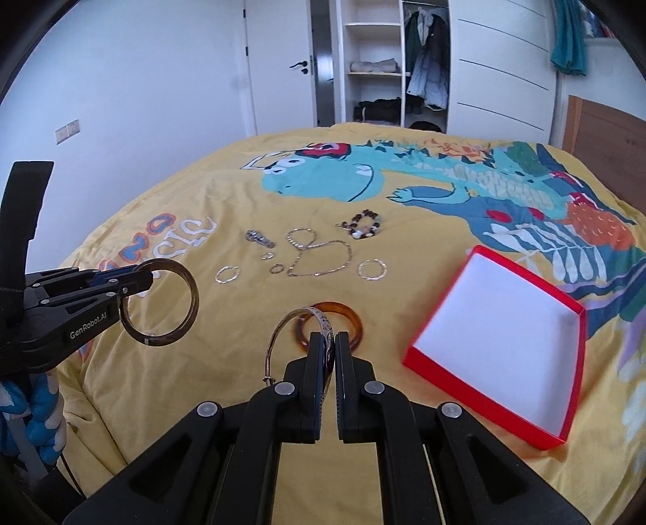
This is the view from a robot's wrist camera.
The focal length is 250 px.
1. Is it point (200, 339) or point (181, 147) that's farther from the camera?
Point (181, 147)
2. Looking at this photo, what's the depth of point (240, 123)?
Around 2.03 m
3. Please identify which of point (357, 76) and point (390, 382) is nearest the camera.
Point (390, 382)
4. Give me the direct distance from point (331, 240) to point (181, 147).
Around 1.85 m
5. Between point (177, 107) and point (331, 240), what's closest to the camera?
Point (331, 240)
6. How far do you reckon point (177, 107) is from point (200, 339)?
Around 1.97 m
